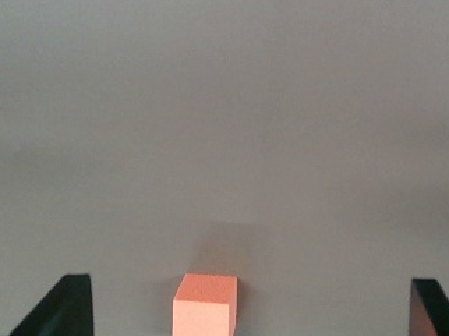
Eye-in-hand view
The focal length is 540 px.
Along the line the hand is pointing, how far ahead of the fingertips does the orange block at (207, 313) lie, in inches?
Still 15.1 in.
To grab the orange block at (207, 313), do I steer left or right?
Left, judging by the image.
